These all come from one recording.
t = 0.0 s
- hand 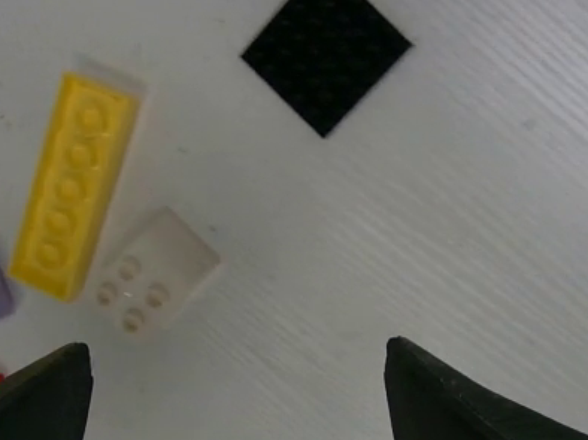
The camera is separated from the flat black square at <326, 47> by 23.6cm.
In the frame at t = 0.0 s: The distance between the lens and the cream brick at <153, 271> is 24.4cm.
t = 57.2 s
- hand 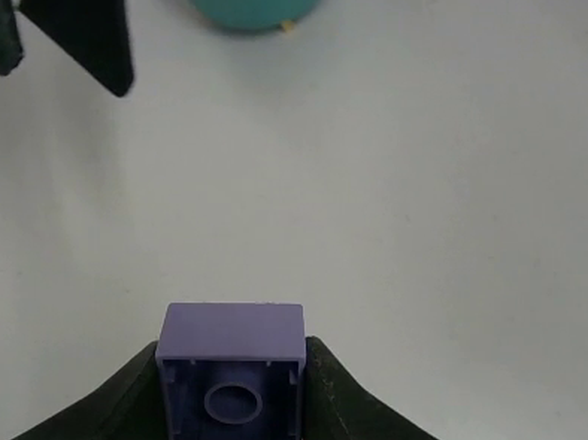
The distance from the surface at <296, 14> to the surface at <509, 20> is 18.6cm.
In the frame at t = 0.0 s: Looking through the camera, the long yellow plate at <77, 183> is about 25.0cm away.
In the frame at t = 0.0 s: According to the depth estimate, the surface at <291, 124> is 24.3cm from the camera.
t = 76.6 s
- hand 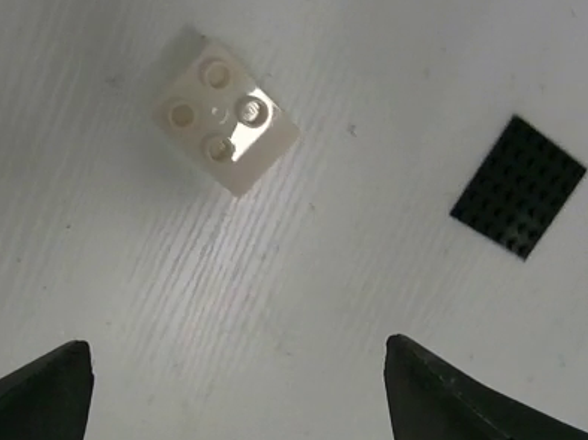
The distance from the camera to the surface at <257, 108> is 21.0cm.
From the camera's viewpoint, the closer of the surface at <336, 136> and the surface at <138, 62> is the surface at <138, 62>.
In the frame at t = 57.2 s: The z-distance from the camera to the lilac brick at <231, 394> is 12.7cm.
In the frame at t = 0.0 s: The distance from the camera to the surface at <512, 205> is 23.4cm.
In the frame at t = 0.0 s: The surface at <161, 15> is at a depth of 24.4cm.
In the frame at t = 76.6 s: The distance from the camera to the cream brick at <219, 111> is 20.6cm.
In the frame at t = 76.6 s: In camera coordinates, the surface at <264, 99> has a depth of 21.0cm.
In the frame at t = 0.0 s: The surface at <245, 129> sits 24.6cm from the camera.
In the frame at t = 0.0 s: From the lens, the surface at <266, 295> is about 25.5cm away.
